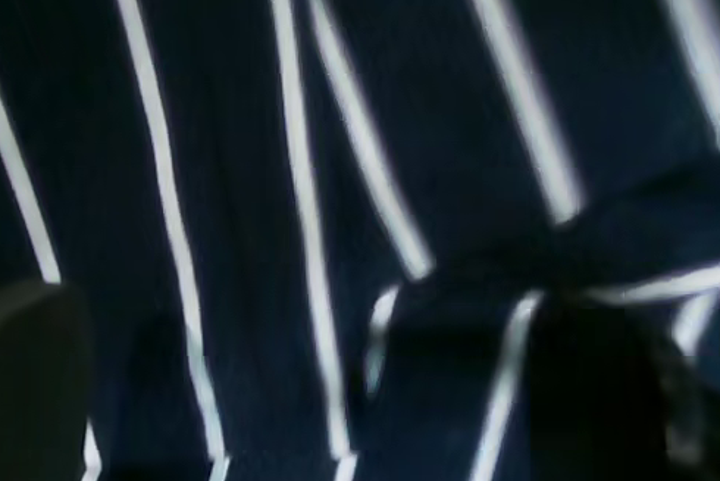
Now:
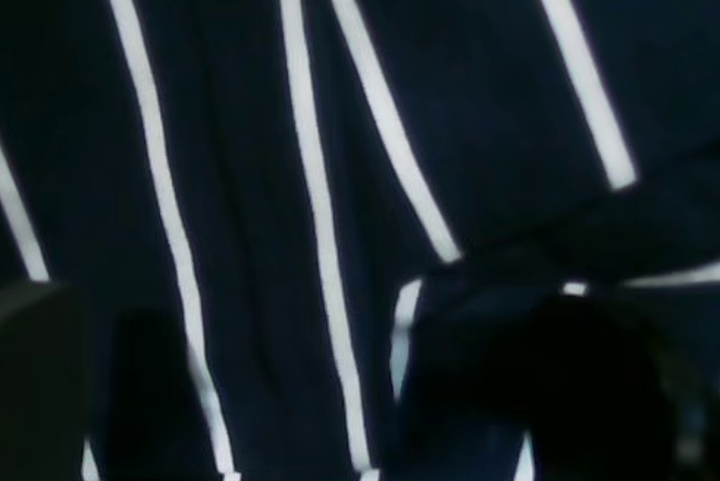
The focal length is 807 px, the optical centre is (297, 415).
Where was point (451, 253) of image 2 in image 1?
[421, 269]
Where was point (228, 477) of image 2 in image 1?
[219, 462]
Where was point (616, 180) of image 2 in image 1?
[562, 211]
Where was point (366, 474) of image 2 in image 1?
[344, 460]
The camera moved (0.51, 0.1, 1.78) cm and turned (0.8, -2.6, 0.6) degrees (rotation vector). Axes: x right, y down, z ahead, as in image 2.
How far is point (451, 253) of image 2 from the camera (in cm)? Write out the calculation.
In image 1: (421, 269)
Lens distortion: small
Corrected for the turn = (421, 269) rotated by (-0.8, 2.6, -0.6) degrees = (457, 278)
Parallax in y = 278 - 253 = 25 px
Pixels from centre = 278 - 415 = -137 px
Depth = (focal length * move down - pixels from centre * move ahead) / parallax = (807 * 0.1 - (-137) * 1.78) / 25 = (80.7 - (-243.86)) / 25 = 324.56 / 25 = 13.0 cm
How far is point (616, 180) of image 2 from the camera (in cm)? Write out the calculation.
In image 1: (562, 211)
Lens distortion: small
Corrected for the turn = (562, 211) rotated by (-0.8, 2.6, -0.6) degrees = (600, 217)
Parallax in y = 217 - 180 = 37 px
Pixels from centre = 217 - 415 = -198 px
Depth = (focal length * move down - pixels from centre * move ahead) / parallax = (807 * 0.1 - (-198) * 1.78) / 37 = (80.7 - (-352.44)) / 37 = 433.14 / 37 = 11.7 cm
